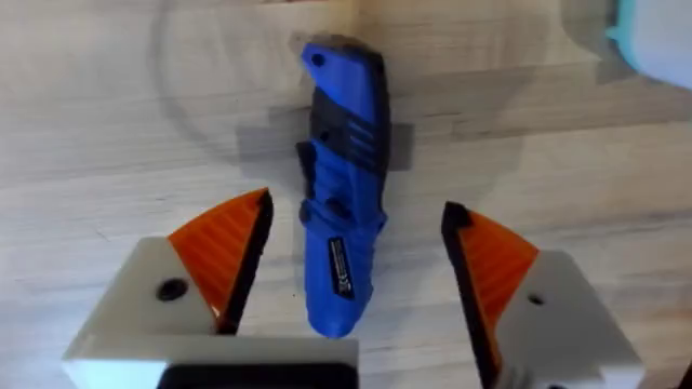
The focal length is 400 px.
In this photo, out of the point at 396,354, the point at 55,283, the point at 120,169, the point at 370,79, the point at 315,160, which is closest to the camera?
the point at 370,79

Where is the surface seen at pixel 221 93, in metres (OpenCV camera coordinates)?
(-0.076, -0.056, 0.233)

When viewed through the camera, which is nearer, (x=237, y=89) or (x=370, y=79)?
(x=370, y=79)

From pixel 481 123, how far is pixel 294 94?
0.121 m

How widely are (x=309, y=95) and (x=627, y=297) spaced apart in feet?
1.077

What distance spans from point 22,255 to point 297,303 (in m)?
0.194

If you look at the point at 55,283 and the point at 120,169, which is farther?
the point at 55,283

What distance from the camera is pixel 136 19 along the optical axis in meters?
0.211

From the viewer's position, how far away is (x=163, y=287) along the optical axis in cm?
15.3

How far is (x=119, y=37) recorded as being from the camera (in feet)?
0.702

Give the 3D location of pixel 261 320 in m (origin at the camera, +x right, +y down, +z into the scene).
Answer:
(-0.073, 0.107, 0.320)

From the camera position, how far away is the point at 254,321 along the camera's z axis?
320 mm

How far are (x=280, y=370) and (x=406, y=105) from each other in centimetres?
18.2

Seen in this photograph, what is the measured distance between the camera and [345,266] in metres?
0.248

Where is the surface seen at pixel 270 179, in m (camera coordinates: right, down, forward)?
(-0.053, -0.006, 0.262)

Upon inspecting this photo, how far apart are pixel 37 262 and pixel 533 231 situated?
360mm

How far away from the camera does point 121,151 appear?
0.797 ft

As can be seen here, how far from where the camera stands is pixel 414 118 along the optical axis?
9.91 inches

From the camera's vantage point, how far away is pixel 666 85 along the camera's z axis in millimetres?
258

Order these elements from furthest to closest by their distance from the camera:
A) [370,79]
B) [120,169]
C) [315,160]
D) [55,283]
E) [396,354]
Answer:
[396,354]
[55,283]
[120,169]
[315,160]
[370,79]

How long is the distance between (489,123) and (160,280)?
21.0 centimetres

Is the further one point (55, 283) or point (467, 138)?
point (55, 283)

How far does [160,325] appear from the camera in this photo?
0.135 metres
